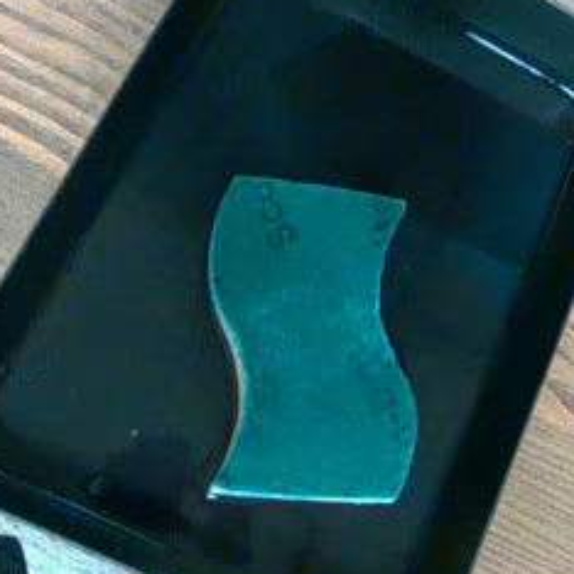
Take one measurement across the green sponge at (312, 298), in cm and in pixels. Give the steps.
Real size: about 11.3 cm
Edge pixels: (312, 185), (312, 499)
Apparent size = 499 - 185 = 314 px
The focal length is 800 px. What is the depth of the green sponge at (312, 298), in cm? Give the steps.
Distance from the camera = focal length * real size / apparent size = 800 * 11.3 / 314 = 28.8 cm
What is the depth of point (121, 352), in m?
0.300
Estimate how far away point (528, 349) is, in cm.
31.7
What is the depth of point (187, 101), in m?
0.325
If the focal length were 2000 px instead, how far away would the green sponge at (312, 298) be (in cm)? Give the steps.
Distance from the camera = focal length * real size / apparent size = 2000 * 11.3 / 314 = 72.0 cm
